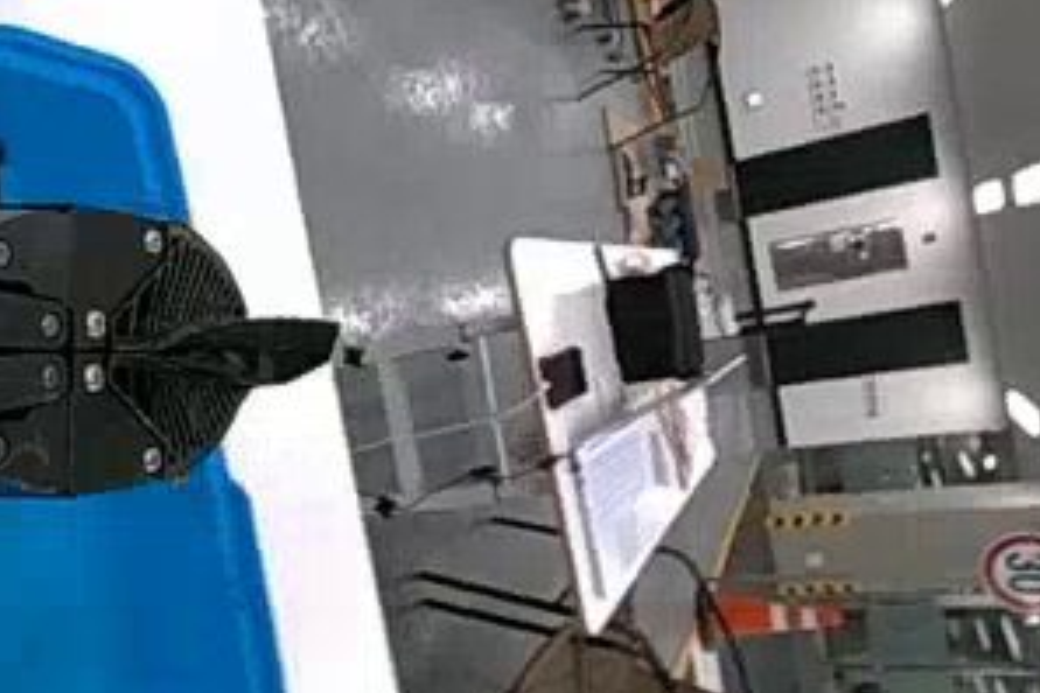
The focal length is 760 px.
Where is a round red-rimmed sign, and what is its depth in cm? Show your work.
Pixel: (1031, 572)
Edge pixels: (1032, 533), (1032, 614)
Span in the image = 614 − 533 = 81 px
Actual span ≈ 46.5 cm
Distance from the camera = focal length × actual span / span in the image = 760 × 46.5 / 81 = 436.3 cm
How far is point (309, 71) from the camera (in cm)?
199.1
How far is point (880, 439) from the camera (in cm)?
853.5
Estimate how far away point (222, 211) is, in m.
0.491
